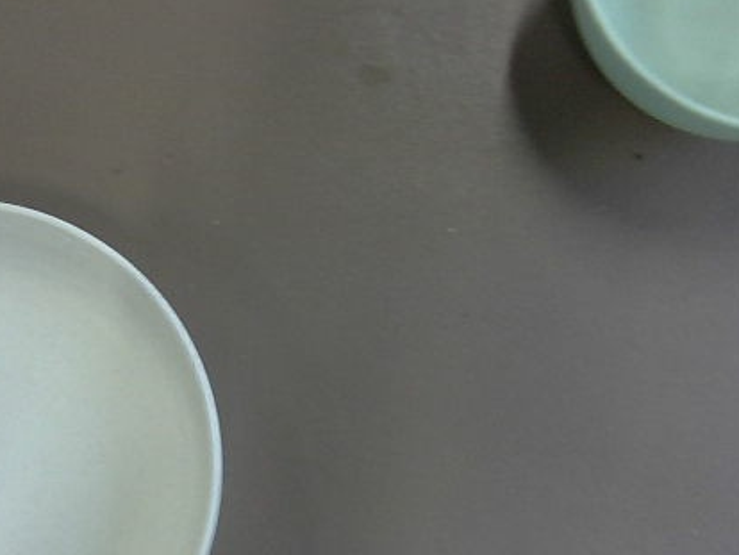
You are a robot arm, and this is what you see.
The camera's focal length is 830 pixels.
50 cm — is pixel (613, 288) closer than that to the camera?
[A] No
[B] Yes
[B]
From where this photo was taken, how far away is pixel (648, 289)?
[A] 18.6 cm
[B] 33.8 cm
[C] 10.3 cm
[B]
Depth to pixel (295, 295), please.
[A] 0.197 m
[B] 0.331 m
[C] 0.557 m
[B]
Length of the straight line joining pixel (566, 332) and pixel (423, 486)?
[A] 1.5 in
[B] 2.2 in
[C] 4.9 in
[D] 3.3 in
[D]
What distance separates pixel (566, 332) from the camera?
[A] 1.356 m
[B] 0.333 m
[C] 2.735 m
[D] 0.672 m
[B]
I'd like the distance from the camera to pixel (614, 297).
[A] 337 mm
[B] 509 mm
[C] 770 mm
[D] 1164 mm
[A]
